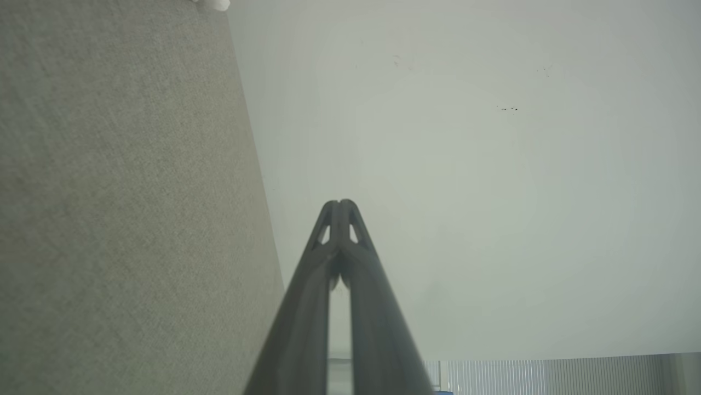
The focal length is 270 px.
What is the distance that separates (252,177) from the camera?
36.1 cm

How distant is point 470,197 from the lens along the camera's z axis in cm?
62.1

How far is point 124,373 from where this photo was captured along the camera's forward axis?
16.4 cm

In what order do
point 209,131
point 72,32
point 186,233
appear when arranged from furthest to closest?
point 209,131
point 186,233
point 72,32

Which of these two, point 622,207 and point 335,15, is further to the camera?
point 622,207

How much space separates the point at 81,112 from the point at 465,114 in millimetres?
568

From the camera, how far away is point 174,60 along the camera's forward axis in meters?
0.205

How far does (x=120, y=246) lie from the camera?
0.161 meters

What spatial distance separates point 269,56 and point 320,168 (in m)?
0.250

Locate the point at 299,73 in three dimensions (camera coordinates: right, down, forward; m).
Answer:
(-0.097, -0.229, 0.536)

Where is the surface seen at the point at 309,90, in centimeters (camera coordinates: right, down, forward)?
(-8.0, -19.8, 54.8)

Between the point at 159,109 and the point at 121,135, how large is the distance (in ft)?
0.130

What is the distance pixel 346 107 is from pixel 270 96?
6.36 inches

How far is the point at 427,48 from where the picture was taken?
50.3cm

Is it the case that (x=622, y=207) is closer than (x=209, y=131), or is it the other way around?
(x=209, y=131)

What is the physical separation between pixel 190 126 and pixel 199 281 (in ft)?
0.454

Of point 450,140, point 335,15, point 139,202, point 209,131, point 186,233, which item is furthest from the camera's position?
point 450,140

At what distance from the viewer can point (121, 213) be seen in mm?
160

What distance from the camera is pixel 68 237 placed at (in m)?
0.130

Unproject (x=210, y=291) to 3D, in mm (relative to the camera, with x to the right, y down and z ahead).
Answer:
(-135, 101, 258)

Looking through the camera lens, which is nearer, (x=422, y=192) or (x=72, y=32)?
(x=72, y=32)

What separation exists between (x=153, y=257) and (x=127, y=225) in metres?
0.033

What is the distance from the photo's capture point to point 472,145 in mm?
567
